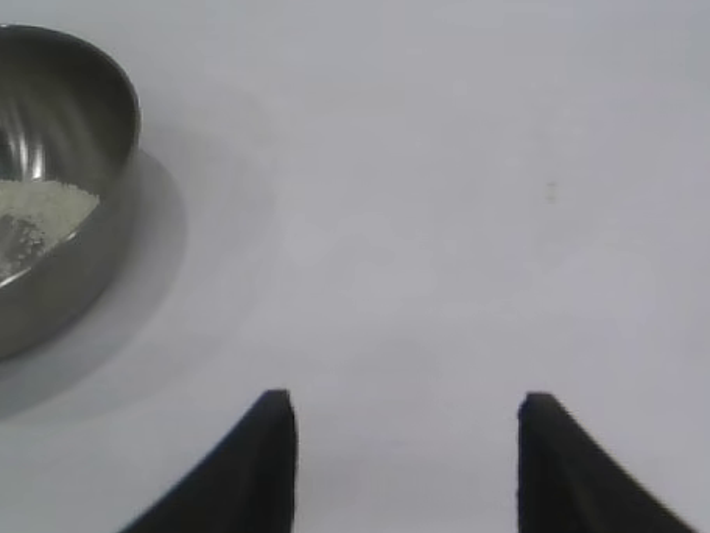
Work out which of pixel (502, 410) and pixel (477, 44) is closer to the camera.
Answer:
Pixel (502, 410)
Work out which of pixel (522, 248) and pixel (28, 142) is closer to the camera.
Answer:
Pixel (522, 248)
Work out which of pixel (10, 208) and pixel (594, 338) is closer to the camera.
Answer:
Pixel (594, 338)
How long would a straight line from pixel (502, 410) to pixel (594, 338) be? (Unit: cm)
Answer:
Around 6.0 centimeters
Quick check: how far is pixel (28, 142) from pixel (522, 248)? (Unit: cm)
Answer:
Around 29.9 centimeters
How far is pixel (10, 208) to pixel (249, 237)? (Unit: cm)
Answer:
Around 14.6 centimeters
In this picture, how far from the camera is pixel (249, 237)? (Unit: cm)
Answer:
Around 45.4 centimeters
